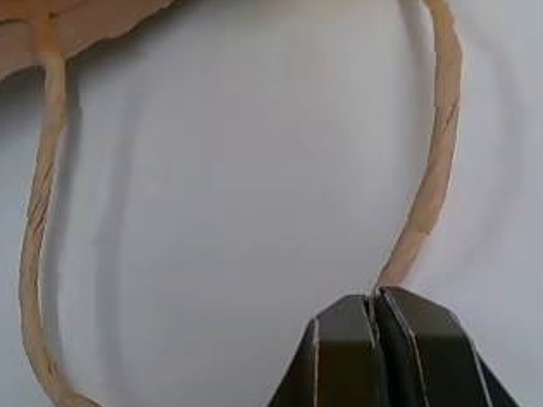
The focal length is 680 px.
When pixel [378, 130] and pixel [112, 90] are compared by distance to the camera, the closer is pixel [378, 130].
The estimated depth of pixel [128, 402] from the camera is 4.6 inches.
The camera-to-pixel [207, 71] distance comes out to 5.8 inches.
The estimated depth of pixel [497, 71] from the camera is 4.9 inches.
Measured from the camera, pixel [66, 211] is 5.6 inches away.
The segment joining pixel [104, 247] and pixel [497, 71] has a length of 3.2 inches.
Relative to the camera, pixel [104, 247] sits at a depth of 5.3 inches.
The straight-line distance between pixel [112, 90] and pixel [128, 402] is 2.7 inches.
